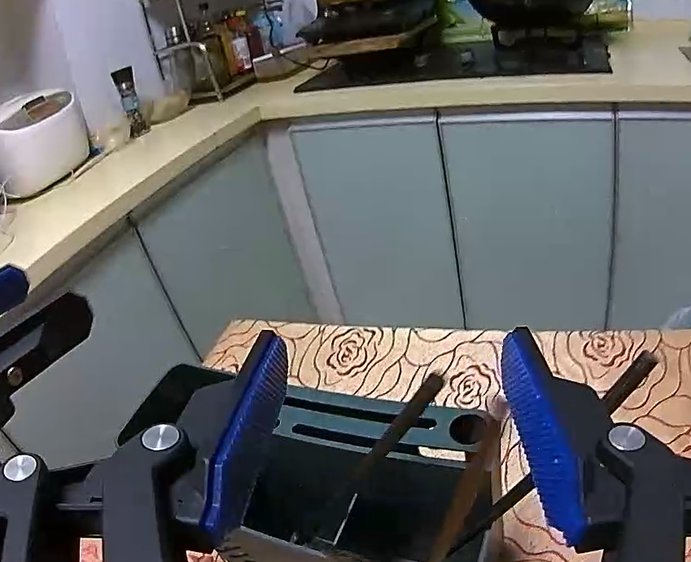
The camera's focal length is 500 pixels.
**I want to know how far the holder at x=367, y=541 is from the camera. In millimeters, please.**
About 275 millimeters

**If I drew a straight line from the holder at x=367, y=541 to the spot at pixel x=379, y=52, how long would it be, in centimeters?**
About 121.0 centimeters

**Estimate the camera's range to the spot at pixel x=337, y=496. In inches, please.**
About 10.7 inches

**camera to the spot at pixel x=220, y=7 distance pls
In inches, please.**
About 53.3 inches

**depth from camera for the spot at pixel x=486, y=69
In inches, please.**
About 38.8 inches

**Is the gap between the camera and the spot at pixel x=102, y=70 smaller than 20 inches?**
Nope

